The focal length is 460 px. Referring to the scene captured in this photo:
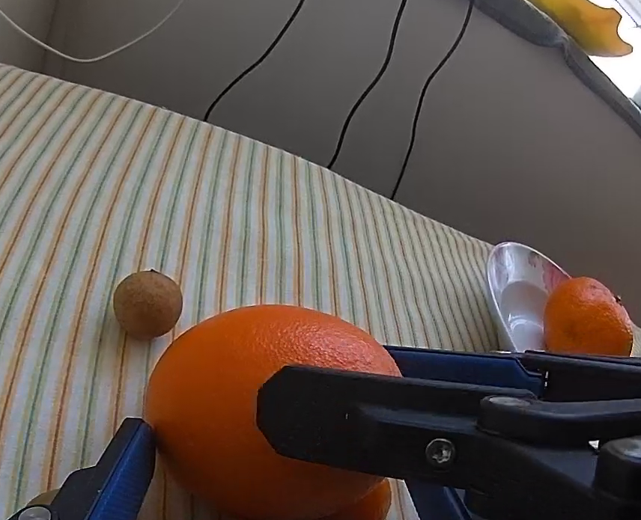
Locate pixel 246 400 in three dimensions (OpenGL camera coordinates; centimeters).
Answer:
(-1.7, -3.2, -10.0)

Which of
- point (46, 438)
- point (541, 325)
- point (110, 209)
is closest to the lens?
point (46, 438)

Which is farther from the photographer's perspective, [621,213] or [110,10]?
[621,213]

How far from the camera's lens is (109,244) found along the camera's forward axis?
17.6 cm

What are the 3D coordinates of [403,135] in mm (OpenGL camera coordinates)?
(88, 131, -468)

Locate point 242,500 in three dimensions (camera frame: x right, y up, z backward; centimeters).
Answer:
(-1.8, -5.8, -9.9)

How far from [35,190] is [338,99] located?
12.19 inches

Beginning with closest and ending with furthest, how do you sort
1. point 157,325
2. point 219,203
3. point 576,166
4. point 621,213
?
point 157,325 < point 219,203 < point 576,166 < point 621,213

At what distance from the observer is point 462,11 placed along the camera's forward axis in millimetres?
372

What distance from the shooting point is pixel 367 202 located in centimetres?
30.1

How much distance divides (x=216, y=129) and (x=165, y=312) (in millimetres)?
158

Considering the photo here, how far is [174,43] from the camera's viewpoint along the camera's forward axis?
1.223 ft

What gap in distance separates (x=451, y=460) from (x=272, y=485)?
50 millimetres

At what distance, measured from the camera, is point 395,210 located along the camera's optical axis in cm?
31.4

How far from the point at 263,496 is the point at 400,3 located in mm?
395

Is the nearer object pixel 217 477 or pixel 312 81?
pixel 217 477

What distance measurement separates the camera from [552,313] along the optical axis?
275 millimetres

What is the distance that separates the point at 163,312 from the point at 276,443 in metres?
0.08

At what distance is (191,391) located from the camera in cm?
10.3

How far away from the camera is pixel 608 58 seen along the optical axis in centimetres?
43.3

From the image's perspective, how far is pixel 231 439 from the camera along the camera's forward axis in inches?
3.82

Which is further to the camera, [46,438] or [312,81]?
[312,81]

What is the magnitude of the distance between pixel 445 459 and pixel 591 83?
518 mm
